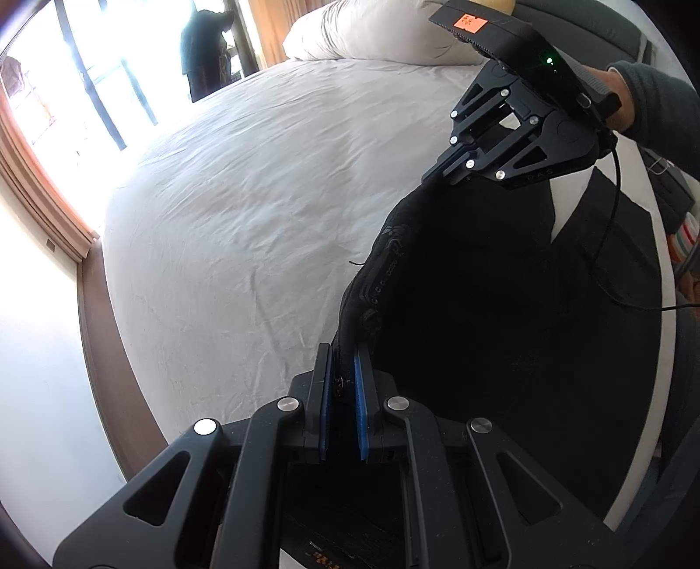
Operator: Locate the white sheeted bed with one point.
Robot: column 262, row 196
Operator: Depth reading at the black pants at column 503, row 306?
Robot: 210 mm.
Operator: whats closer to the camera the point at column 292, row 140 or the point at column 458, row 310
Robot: The point at column 458, row 310.
